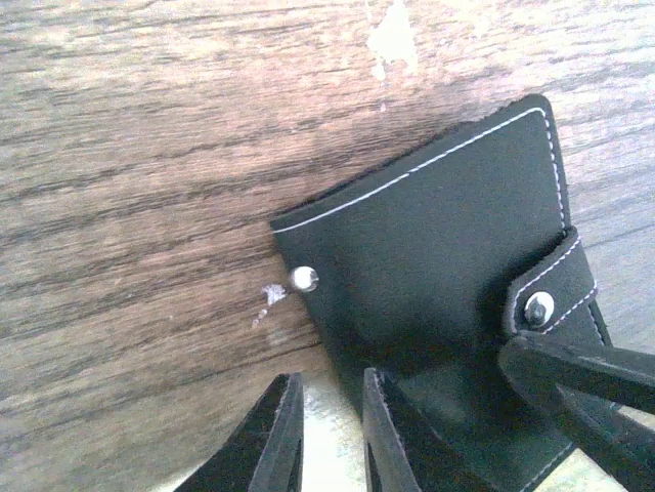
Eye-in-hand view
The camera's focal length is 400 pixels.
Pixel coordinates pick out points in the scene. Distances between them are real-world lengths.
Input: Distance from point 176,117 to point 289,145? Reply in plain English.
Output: Looks like 1 inch.
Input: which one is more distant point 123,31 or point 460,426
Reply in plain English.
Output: point 460,426
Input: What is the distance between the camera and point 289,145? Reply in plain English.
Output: About 4 inches from the camera.
